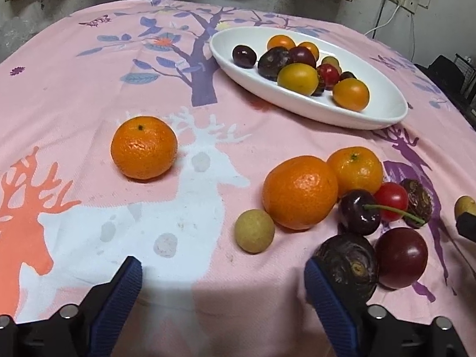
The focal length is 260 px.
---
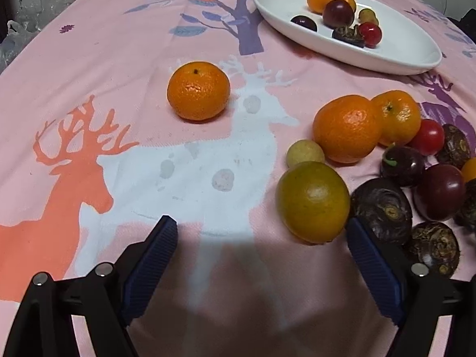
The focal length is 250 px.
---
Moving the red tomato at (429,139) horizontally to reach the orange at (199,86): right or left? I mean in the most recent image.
left
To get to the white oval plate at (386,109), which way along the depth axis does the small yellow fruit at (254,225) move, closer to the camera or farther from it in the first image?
farther
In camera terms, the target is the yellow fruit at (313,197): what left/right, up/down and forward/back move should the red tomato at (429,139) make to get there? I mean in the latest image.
left by 10.1cm, down by 3.0cm, back by 4.6cm
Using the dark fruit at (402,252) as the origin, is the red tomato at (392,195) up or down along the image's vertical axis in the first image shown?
up
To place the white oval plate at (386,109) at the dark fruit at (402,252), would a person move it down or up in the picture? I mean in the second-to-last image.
down
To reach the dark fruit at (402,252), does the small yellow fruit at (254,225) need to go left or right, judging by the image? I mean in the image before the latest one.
right
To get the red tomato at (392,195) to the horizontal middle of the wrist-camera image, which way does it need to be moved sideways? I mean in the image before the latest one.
left
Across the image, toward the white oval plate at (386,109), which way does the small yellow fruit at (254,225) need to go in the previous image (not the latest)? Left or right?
right
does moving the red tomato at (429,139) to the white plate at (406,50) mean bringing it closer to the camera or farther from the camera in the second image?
farther
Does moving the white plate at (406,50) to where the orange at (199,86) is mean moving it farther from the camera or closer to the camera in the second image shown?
closer
